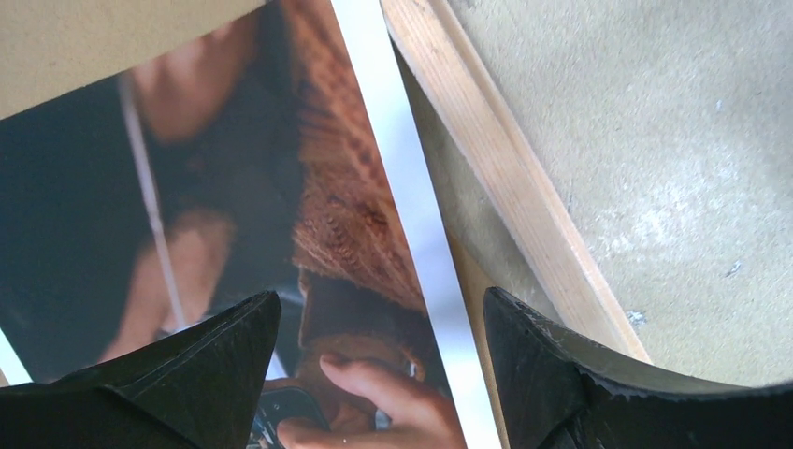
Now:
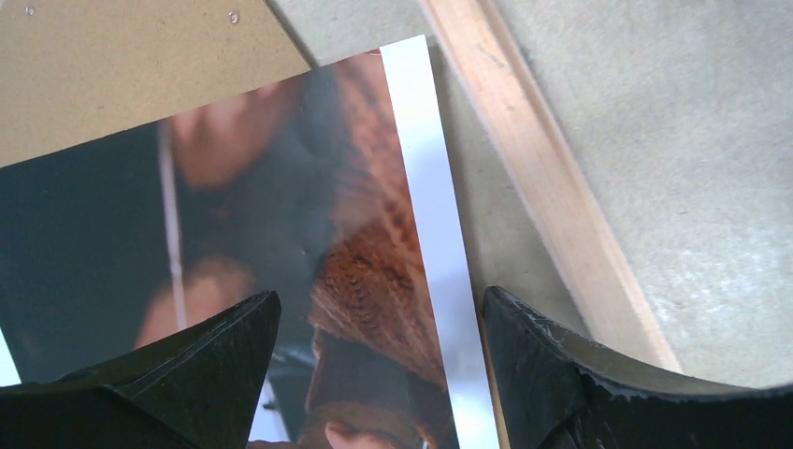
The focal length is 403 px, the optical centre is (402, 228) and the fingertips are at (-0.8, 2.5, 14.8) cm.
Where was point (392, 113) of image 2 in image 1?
[345, 48]
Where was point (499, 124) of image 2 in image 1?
[426, 66]
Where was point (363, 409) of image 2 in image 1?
[352, 339]
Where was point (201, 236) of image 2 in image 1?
[177, 189]
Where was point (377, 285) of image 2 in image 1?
[353, 222]
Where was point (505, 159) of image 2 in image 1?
[433, 99]
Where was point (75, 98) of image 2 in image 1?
[22, 56]
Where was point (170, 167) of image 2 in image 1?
[137, 122]
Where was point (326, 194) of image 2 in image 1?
[293, 136]
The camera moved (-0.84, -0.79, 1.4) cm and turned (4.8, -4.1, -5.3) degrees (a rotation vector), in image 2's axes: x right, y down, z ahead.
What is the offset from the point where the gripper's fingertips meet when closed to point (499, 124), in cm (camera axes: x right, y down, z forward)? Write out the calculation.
In image 1: (426, 66)
Lens distortion: small
With the camera's turn undone = (426, 66) rotated by (-4.8, 4.1, 5.3) degrees = (467, 107)
Disparity in x = 467 − 499 = -32 px
Pixels from centre = 467 − 402 = 65 px
Depth = (focal length × move right − pixels from centre × move ahead) ÷ disparity = (403 × (-0.84) − 65 × 1.4) ÷ (-32) = (-338.52 − 91) ÷ (-32) = -429.52 ÷ (-32) = 13.4 cm
Right of the camera = (x − centre x) × depth ÷ focal length = (499 − 402) × 13.4 ÷ 403 = 3.2 cm
Down from the camera = (y − centre y) × depth ÷ focal length = (124 − 228) × 13.4 ÷ 403 = -3.5 cm
Offset = (right, down, depth) − fingertips = (3.2, -3.5, 13.4) − (-0.8, 2.5, 14.8) = (4.0, -6.0, -1.4) cm
Between the fingers? no
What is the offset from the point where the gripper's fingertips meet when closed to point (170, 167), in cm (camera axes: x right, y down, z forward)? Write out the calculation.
In image 1: (137, 122)
Lens distortion: too large to triangulate
Estimated depth ≈ 17.7 cm
Right of the camera = (x − centre x) × depth ÷ focal length = (170 − 402) × 17.7 ÷ 403 = -10.2 cm
Down from the camera = (y − centre y) × depth ÷ focal length = (167 − 228) × 17.7 ÷ 403 = -2.7 cm
Offset = (right, down, depth) − fingertips = (-10.2, -2.7, 17.7) − (-0.8, 2.5, 14.8) = (-9.4, -5.2, 2.9) cm
Between the fingers? no
